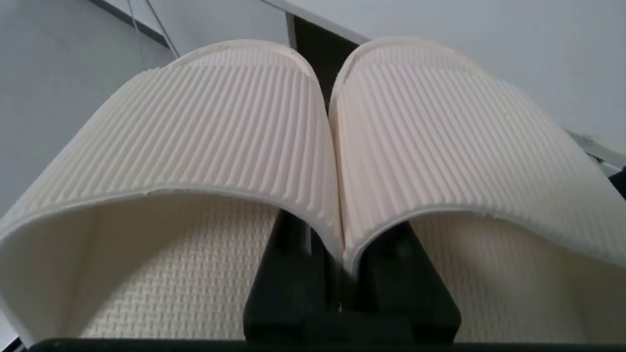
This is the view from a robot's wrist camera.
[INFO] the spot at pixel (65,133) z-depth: 1.26 m
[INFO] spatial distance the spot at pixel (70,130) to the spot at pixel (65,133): 0.03 m
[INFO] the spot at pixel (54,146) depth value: 1.24 m
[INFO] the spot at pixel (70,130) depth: 1.26 m
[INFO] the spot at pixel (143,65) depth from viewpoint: 1.32 m
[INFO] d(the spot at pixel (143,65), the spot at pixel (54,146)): 0.47 m
